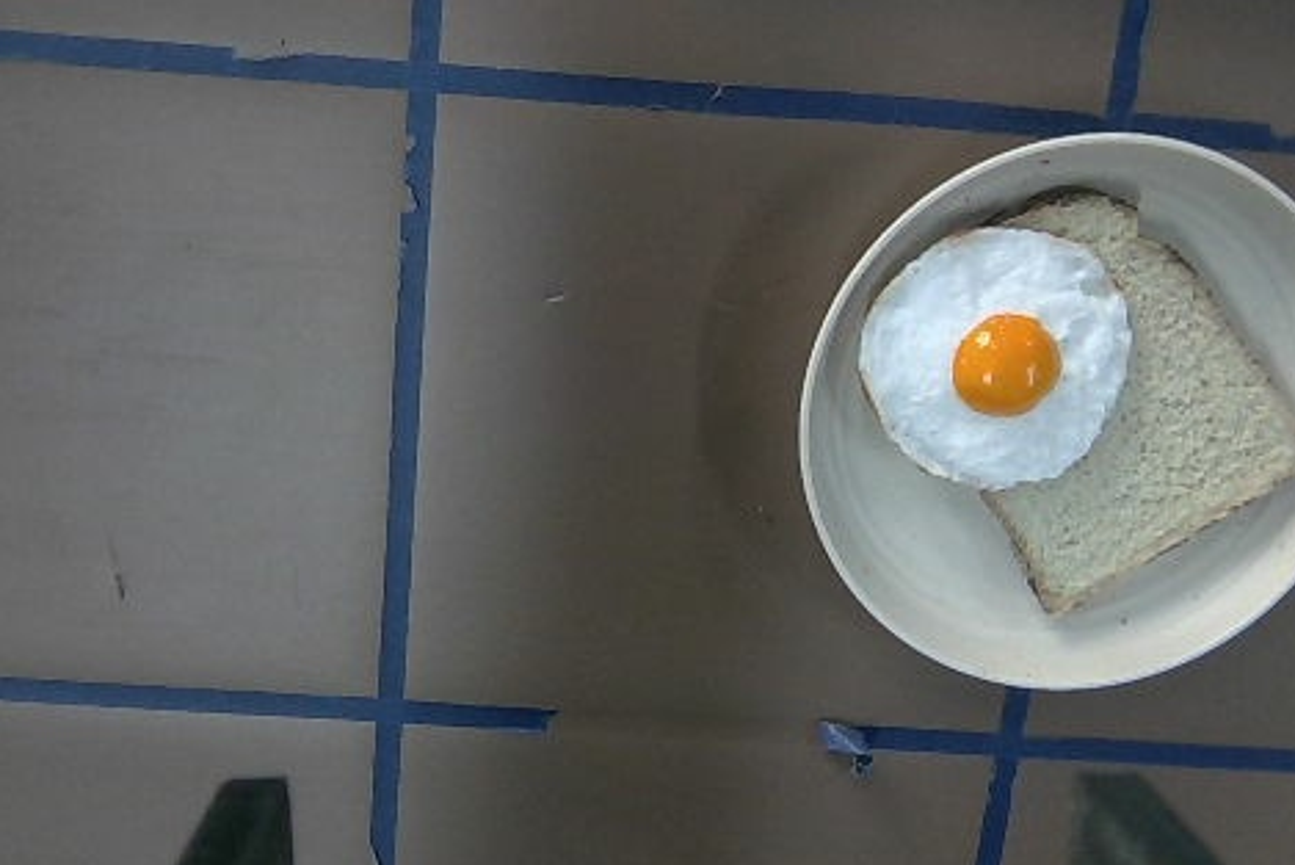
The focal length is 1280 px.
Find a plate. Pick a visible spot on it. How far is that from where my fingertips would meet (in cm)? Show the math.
Where the fingertips would meet: pixel (669, 808), depth ≈ 16.0 cm
Plate: pixel (915, 540), depth ≈ 47.2 cm
Ahead = object depth - fingertip depth = 47.2 - 16.0 = 31.2 cm
Right of the fingertips ≈ 11.4 cm
Down from the fingertips ≈ 1.4 cm
Straight-line distance = √(ahead² + right² + down²) = √(31.2² + 11.4² + 1.4²) = 33.2 cm
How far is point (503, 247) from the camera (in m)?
0.454
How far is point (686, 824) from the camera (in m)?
0.507
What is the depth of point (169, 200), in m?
0.448
